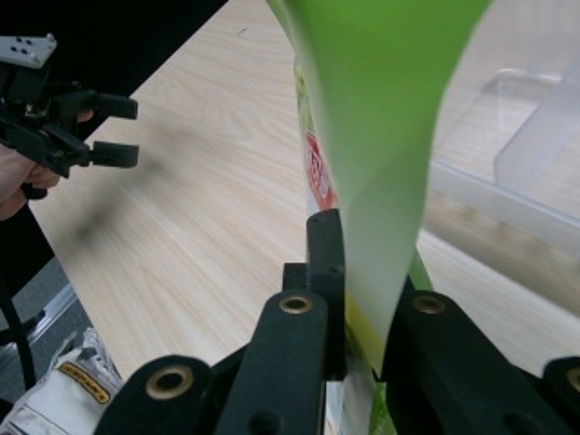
In terms of distance to the camera, between pixel (423,357) and pixel (263,176) the larger belongs to pixel (263,176).
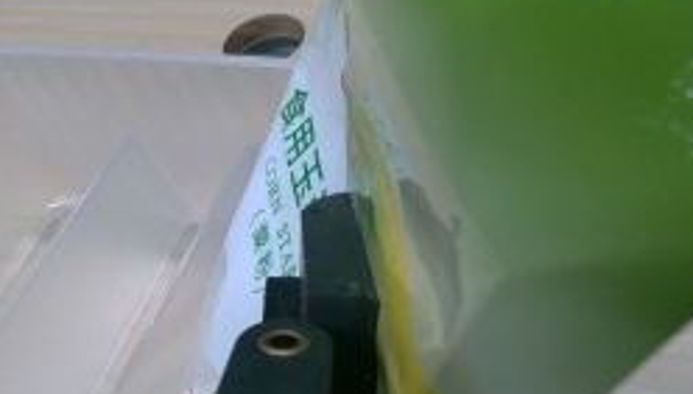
In terms of distance to the camera, between pixel (110,71) and pixel (51,124) the larger belongs to pixel (51,124).
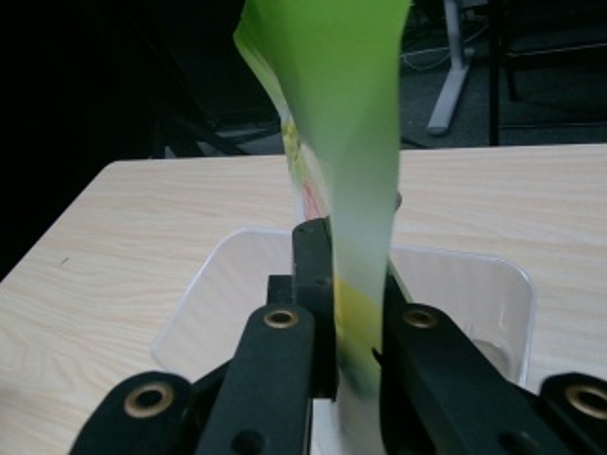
In terms of distance to the camera, between pixel (21,408) and the bin at (202,306) the larger belongs to pixel (21,408).
